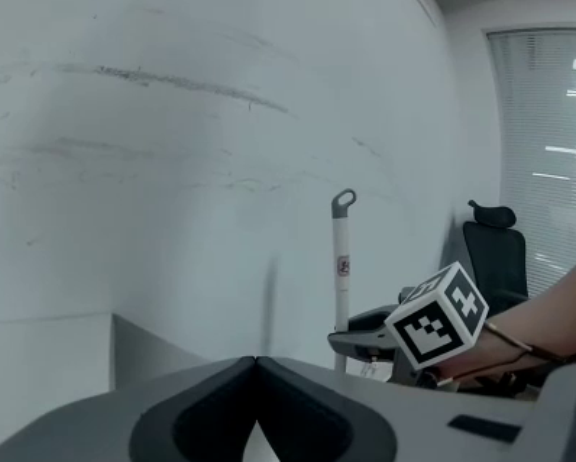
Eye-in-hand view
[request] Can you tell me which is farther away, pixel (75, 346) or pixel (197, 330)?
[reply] pixel (197, 330)
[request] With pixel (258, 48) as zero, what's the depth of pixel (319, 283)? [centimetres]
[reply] 16.4
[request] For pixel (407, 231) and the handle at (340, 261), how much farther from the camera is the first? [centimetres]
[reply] 45.5
